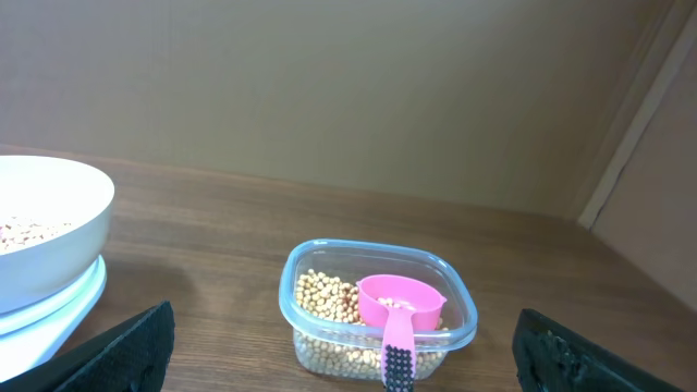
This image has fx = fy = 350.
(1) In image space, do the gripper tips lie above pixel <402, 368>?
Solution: Yes.
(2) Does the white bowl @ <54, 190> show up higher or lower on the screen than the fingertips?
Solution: The white bowl @ <54, 190> is higher in the image.
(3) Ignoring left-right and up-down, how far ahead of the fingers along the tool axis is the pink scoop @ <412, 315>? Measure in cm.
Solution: Ignoring sideways offset, the pink scoop @ <412, 315> is ahead of the fingertips along the gripper's pointing direction by 13.7 cm.
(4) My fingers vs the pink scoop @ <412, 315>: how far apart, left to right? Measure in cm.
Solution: To be in line with the pink scoop @ <412, 315>, the fingertips should slide 5.1 cm right.
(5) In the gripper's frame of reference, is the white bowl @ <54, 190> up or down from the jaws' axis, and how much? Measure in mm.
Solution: The TCP, moving up or down in the gripper's frame to center on the white bowl @ <54, 190>, needs to go 63 mm down.
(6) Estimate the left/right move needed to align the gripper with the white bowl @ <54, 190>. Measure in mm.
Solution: The side offset from the fingertips to the white bowl @ <54, 190> works out to 278 mm left.
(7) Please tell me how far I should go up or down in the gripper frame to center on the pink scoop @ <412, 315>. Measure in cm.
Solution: The TCP, moving up or down in the gripper frame to center on the pink scoop @ <412, 315>, needs to go 12.5 cm down.
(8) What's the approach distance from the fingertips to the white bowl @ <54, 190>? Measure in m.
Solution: The white bowl @ <54, 190> lies ahead of the gripper tips, along the gripper axis, by 0.232 m.
